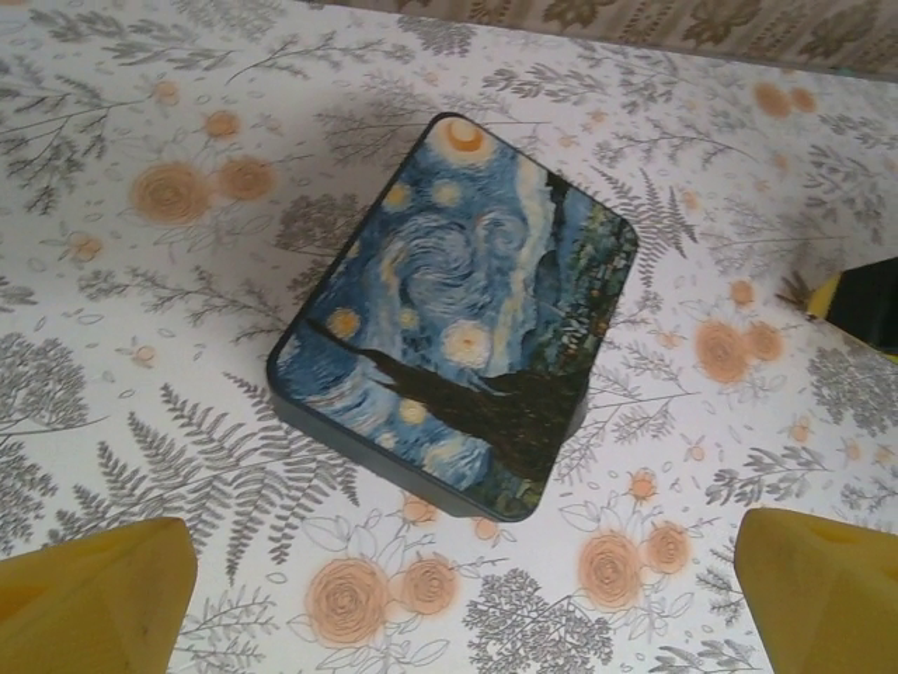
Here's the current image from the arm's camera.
1. Would a 2 inches slot accommodate the blue swirl-print box widthwise? Return a boolean.
False
2. Give me the depth of the blue swirl-print box. (Unit: inches) No need to be exact. Just the number.
9
